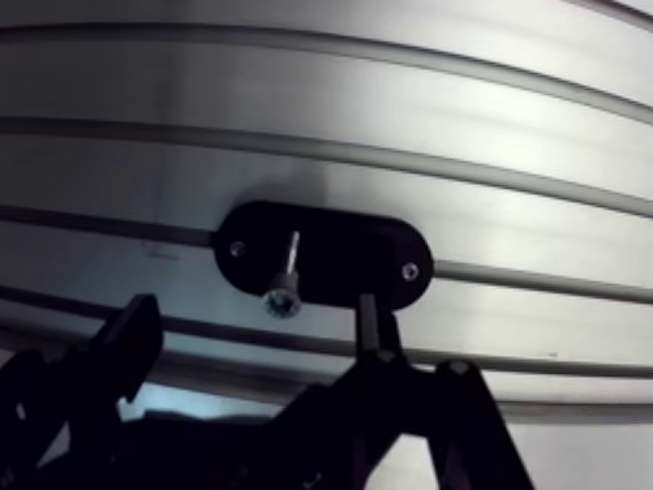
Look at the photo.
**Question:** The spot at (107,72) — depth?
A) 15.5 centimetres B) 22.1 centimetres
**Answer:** B

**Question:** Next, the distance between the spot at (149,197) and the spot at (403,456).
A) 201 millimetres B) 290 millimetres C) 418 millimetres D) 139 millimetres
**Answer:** A

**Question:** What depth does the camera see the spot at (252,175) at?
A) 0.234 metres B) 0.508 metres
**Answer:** A

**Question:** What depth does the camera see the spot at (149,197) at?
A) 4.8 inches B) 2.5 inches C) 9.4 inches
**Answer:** C

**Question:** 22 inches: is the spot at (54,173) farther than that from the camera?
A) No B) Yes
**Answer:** A

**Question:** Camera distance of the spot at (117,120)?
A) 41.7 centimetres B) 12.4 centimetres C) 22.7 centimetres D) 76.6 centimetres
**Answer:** C

